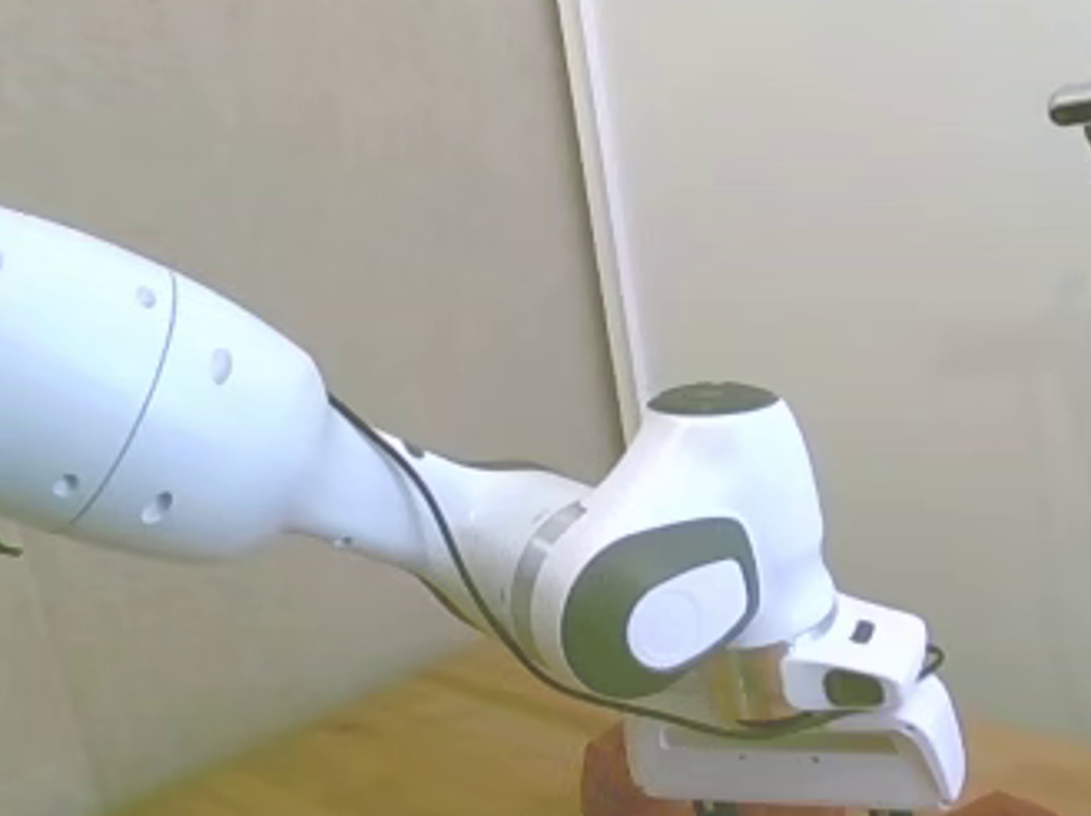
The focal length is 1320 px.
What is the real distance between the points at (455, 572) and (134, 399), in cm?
25.3
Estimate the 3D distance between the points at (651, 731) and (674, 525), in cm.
19.1
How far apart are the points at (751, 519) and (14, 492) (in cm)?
33.1
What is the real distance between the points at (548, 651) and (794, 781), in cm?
19.3
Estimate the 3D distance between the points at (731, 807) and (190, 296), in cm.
45.1
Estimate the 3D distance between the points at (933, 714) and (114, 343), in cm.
44.3
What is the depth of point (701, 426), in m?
0.650
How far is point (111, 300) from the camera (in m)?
0.462
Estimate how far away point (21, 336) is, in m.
0.440
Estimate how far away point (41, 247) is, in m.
0.454
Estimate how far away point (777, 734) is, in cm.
74.8
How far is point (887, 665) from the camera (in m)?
0.694
